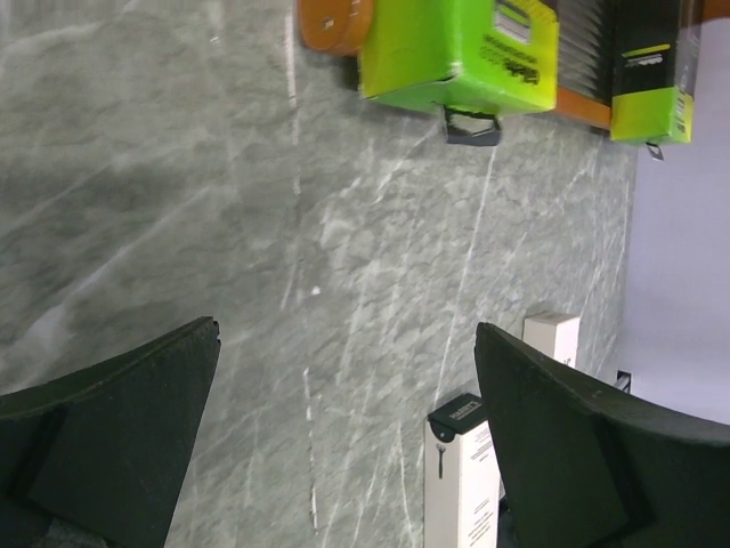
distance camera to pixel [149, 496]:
10 centimeters
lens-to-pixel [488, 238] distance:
36 centimeters
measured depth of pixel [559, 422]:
8 centimeters
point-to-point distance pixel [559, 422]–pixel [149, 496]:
9 centimeters
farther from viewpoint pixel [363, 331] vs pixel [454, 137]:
Pixel [363, 331]
